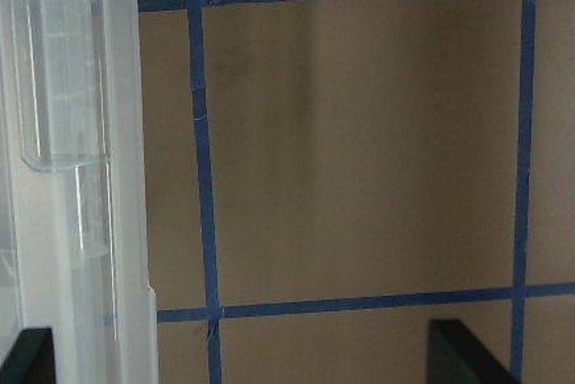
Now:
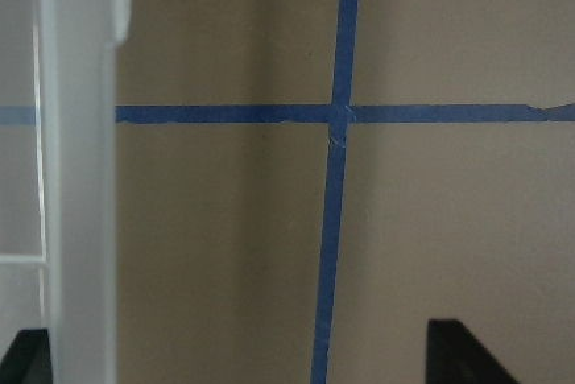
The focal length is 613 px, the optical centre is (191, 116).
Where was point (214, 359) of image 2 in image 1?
[437, 190]
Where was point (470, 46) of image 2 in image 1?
out of view
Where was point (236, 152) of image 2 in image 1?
[451, 13]
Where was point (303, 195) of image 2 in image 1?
[504, 45]
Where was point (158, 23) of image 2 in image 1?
out of view
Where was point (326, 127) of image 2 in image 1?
out of view
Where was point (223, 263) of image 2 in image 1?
[443, 106]
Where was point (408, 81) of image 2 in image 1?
out of view
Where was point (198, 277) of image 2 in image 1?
[423, 119]
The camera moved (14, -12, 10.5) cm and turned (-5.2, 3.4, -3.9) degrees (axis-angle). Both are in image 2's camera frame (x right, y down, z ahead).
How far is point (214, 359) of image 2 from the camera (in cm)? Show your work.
Same point in image 1: (437, 190)
Lens distortion: small
With the camera's turn undone = (437, 190) rotated by (5.2, -3.4, 3.9) degrees = (390, 148)
Parallax in y = 148 − 359 = -211 px
Pixels from centre = 148 − 116 = 32 px
Depth = (focal length × move down − pixels from centre × move ahead) / parallax = (613 × (-12) − 32 × 10.5) / (-211) = (-7356 − 336) / (-211) = -7692 / (-211) = 36.5 cm
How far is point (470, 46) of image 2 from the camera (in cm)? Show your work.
Same point in image 1: out of view, so can't triangulate
Depth by eye ≈ 32.3 cm
